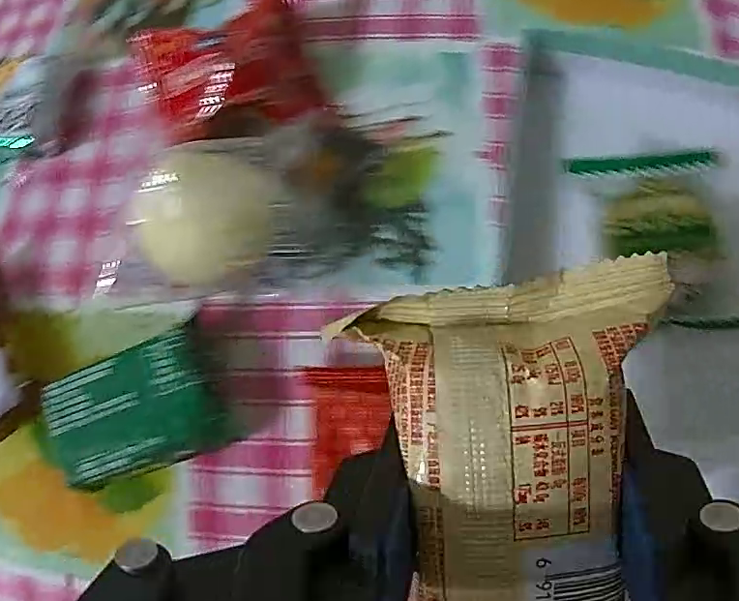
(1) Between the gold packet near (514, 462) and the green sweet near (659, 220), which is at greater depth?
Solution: the green sweet
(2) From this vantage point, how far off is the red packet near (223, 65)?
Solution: 22.0 centimeters
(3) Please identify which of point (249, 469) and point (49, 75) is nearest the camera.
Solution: point (249, 469)
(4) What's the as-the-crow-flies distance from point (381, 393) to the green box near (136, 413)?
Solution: 9.1 centimeters
